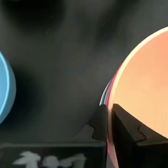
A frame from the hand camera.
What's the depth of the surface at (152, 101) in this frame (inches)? 5.4
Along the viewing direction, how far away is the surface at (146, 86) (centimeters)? 13.3
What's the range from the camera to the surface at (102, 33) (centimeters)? 27.9
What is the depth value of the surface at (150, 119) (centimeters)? 13.5
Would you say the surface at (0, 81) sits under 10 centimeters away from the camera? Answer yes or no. No.
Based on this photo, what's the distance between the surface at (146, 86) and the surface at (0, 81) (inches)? 9.1
